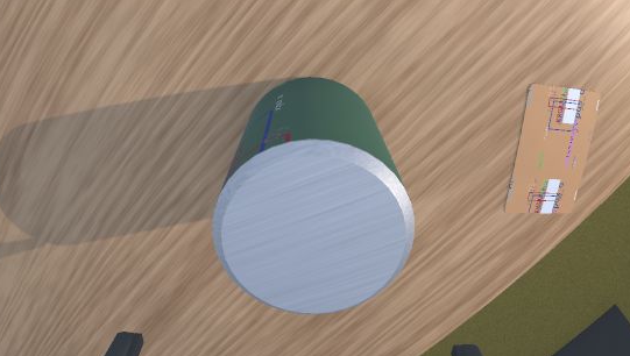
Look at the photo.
Seen from the camera, pixel x=337, y=130 lies at a depth of 6.4 inches.
Seen from the camera, the can @ x=312, y=203 lies at a depth of 6.1 inches.
Seen from the camera, the card @ x=552, y=149 lies at a depth of 10.5 inches.
Seen from the camera, pixel x=262, y=121 lies at a depth of 7.5 inches.
Seen from the camera, pixel x=355, y=187 lies at a depth of 6.1 inches.
Seen from the camera, pixel x=505, y=187 lies at a depth of 10.9 inches.
The camera sees pixel x=582, y=164 at a depth of 10.6 inches.
